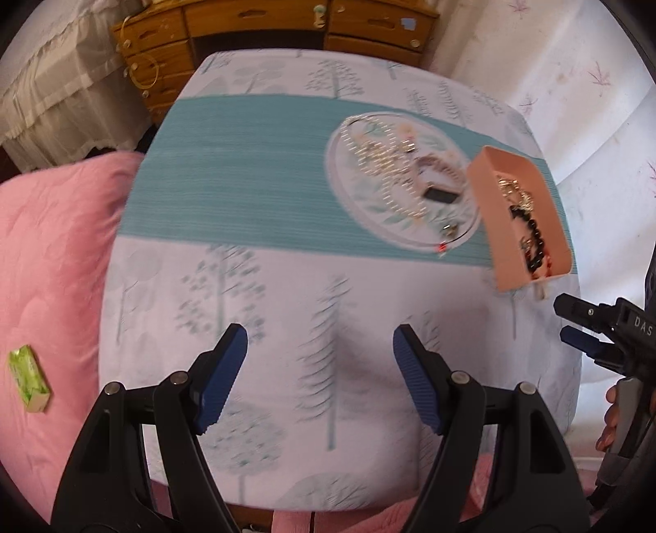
Tell me which of pixel (247, 288) and pixel (171, 130) sits nearer to the lens.
(A) pixel (171, 130) (B) pixel (247, 288)
Answer: B
What's the additional depth of pixel (446, 135) compared with pixel (357, 279)?
(A) 0.08m (B) 0.15m
Answer: A
Of pixel (301, 431) and pixel (192, 280), which is a longer way from the camera?
(A) pixel (301, 431) (B) pixel (192, 280)
Answer: B
Can you tell how far pixel (129, 200) is from the camera?
(A) 1.42m (B) 0.42m (C) 0.23m (D) 0.77m
Answer: C
